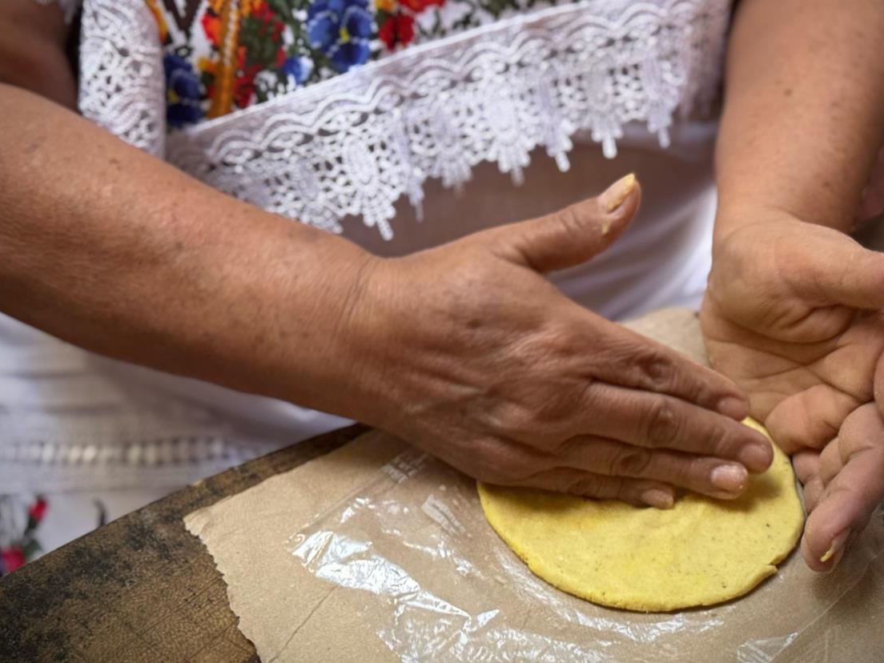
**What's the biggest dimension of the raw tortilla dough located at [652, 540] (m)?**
approximately 0.123 metres

